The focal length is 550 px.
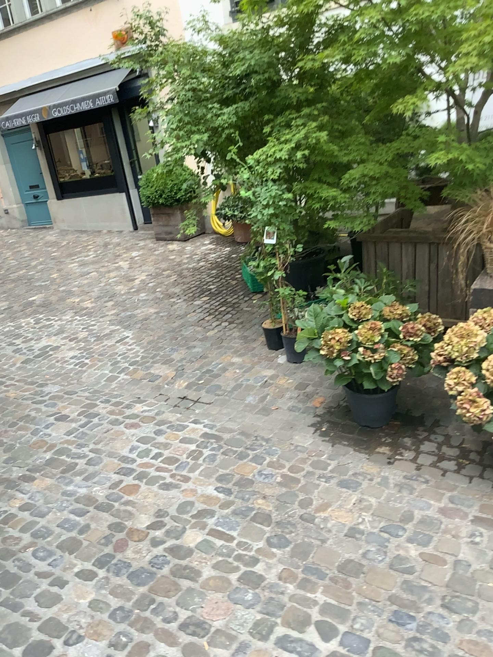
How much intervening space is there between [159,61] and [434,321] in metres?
2.91

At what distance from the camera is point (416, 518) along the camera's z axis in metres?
2.27

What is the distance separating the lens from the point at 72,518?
252 centimetres

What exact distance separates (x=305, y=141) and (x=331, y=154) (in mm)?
196

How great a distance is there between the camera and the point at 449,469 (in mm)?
2568

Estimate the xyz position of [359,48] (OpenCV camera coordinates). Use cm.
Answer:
(58, -140, 281)

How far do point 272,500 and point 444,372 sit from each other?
44.3 inches

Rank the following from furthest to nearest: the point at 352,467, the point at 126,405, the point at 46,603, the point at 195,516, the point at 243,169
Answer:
the point at 243,169 > the point at 126,405 > the point at 352,467 > the point at 195,516 > the point at 46,603

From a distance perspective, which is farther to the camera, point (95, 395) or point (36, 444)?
point (95, 395)

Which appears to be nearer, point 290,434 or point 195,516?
point 195,516

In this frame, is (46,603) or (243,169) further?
(243,169)

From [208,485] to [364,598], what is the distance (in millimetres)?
956

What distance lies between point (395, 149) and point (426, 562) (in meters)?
2.77

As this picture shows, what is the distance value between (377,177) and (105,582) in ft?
9.47

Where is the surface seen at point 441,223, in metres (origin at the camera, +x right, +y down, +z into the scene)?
(1.51, -0.76, 4.23)

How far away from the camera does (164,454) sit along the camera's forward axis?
2951 millimetres

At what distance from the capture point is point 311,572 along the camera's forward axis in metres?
2.05

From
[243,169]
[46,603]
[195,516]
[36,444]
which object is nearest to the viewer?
[46,603]

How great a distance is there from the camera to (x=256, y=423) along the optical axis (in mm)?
3172

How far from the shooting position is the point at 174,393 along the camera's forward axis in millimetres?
3670

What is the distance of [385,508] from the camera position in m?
2.35

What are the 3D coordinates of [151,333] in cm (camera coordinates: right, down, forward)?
(-82, 11, 478)

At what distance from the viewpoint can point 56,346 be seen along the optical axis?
482 cm
